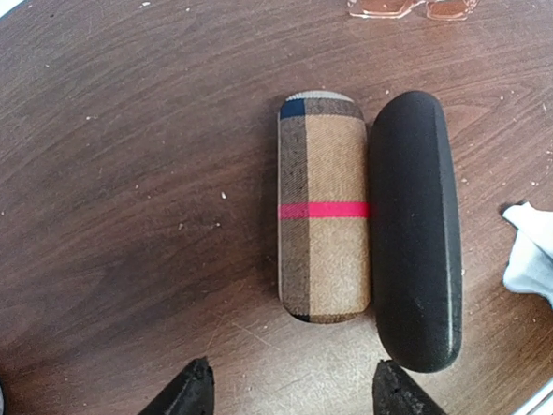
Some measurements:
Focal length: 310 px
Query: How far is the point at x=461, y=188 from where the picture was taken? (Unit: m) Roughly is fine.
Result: 0.23
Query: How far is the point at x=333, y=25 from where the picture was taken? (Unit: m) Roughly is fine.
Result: 0.26
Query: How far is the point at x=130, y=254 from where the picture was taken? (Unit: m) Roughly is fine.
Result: 0.22
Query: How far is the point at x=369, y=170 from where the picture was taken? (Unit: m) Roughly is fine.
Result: 0.19
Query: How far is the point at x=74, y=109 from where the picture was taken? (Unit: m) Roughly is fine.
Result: 0.25
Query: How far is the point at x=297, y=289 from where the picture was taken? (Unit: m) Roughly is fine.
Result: 0.18
